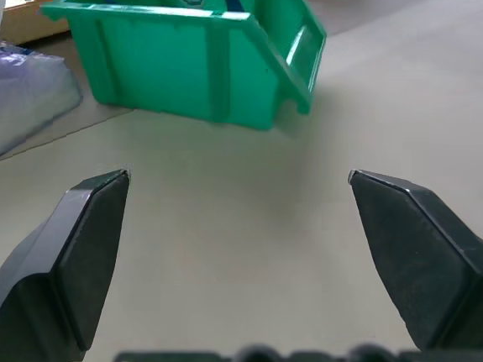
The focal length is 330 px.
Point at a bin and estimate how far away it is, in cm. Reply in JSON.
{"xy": [198, 45], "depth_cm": 20.1}
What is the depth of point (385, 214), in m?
0.087
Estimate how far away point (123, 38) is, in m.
0.216
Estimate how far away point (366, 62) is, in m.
0.306
